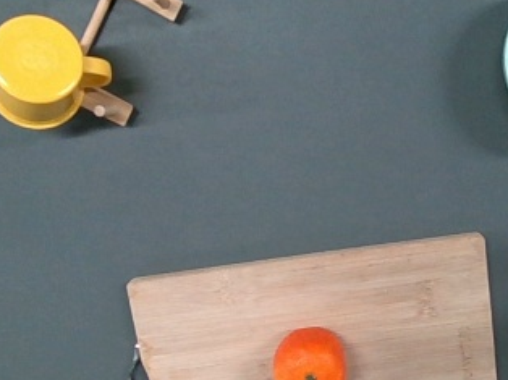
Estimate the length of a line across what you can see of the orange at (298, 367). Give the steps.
Actual size ≈ 6.2 cm
Edge pixels: (274, 367), (345, 367)
Size in the image = 345 - 274 = 71 px
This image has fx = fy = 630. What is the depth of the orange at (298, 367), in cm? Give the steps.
Distance from the camera = focal length · actual size / size in the image = 630 · 6.2 / 71 = 55.0 cm
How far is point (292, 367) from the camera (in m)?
0.534
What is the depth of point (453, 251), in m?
0.568
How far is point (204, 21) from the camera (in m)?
0.547
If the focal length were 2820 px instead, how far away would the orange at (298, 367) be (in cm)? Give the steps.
Distance from the camera = focal length · actual size / size in the image = 2820 · 6.2 / 71 = 246.3 cm
